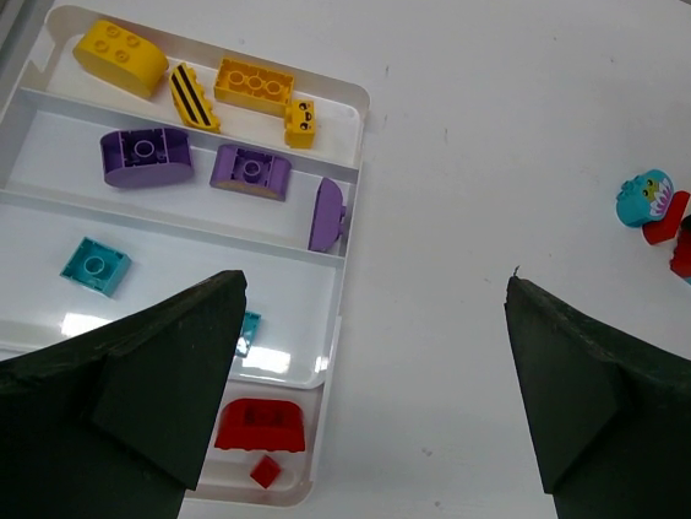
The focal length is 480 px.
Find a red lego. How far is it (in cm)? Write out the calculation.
Position in the image: (254, 423)
Opposite edges: (259, 449), (262, 400)
Apparent size = sqrt((262 - 259)^2 + (449 - 400)^2) = 49 px
True size: about 3.5 cm
Distance = focal length * true size / apparent size = 480 * 3.5 / 49 = 34.3 cm
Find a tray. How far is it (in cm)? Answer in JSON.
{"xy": [184, 232], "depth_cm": 37.5}
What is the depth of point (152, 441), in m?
0.094
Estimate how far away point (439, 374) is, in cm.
41.8
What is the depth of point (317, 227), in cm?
38.6
